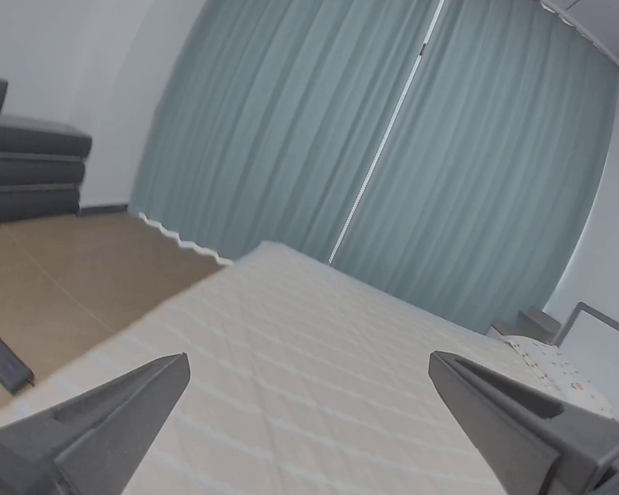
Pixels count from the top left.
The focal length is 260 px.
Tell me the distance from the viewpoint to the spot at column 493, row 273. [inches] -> Around 63.7 in.
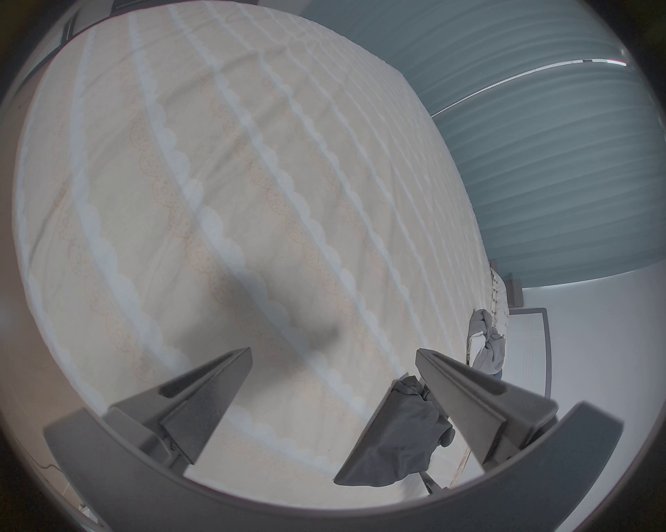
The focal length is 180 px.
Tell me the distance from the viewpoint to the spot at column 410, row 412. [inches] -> Around 7.3 in.
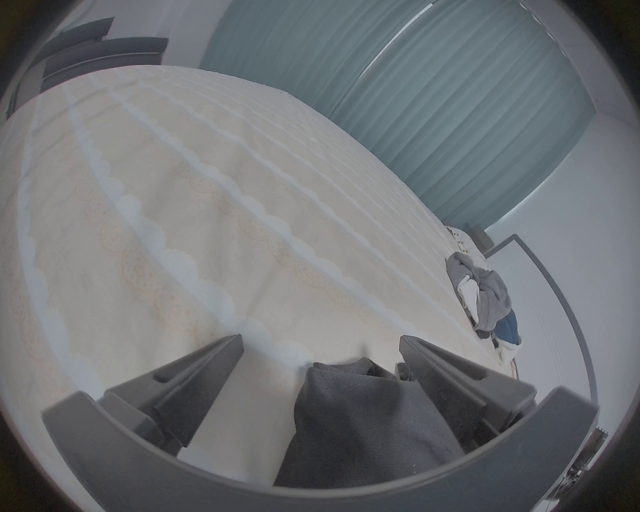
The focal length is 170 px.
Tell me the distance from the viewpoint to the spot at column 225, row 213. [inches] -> Around 4.6 in.
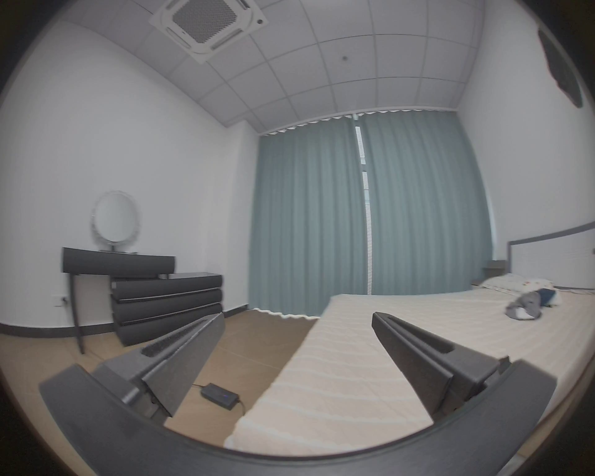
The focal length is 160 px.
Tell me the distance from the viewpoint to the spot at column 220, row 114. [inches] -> Around 78.2 in.
